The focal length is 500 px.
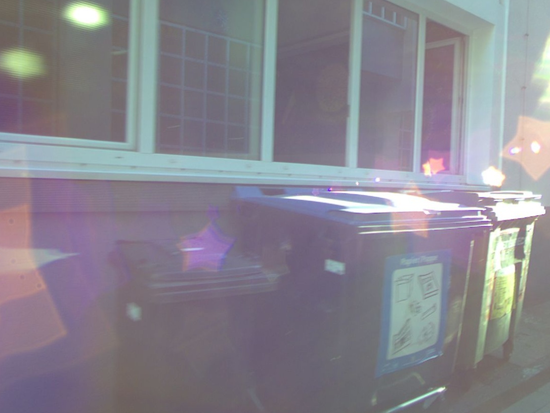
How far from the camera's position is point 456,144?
5428 millimetres

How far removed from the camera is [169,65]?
3.65m

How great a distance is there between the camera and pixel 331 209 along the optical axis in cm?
241

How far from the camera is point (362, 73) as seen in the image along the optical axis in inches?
164

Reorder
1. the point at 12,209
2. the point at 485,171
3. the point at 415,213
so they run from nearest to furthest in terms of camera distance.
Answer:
1. the point at 12,209
2. the point at 415,213
3. the point at 485,171

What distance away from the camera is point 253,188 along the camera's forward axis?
303 centimetres

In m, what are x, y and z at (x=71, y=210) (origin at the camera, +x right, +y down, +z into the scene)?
(-0.99, 0.02, 2.43)

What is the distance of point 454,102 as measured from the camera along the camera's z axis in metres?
5.33

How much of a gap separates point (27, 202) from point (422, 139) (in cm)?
359

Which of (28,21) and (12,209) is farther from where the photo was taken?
(28,21)

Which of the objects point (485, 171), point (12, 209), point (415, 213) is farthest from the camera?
point (485, 171)

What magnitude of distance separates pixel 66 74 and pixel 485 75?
4.26 meters

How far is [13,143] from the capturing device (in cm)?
250

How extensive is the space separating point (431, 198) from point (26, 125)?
8.08 ft

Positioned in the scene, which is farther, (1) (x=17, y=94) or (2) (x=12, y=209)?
(1) (x=17, y=94)

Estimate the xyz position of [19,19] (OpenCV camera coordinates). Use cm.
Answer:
(-128, -90, 250)

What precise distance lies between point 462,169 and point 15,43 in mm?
4466

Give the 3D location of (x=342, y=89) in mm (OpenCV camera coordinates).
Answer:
(2031, -3369, 14975)

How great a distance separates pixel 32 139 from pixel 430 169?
4.28m

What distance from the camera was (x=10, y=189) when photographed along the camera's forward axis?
2.23 meters

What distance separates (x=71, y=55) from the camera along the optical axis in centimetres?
265

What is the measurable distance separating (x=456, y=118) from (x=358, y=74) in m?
1.82
